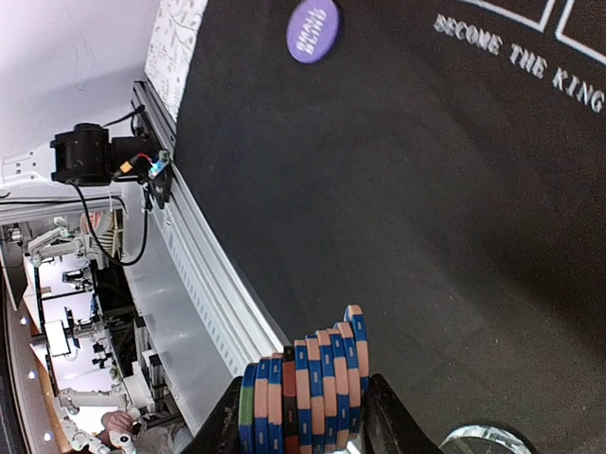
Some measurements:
At what distance from the camera does pixel <221, 202> appear? Use cm. Number only.
=> 30.2
At what distance from the camera does pixel <464, 440> appear? Use cm. Number only.
=> 13.3
At what distance from the camera does pixel <354, 421> appear? Use cm. Number only.
=> 7.6
At what distance from the camera does pixel <447, 410> appear? Use cm. Number only.
=> 14.5
At what distance from the camera does pixel <209, 49> appear? Use cm. Number only.
=> 28.9
At what distance from the camera does pixel <502, 332> appear? Use cm. Number only.
=> 12.1
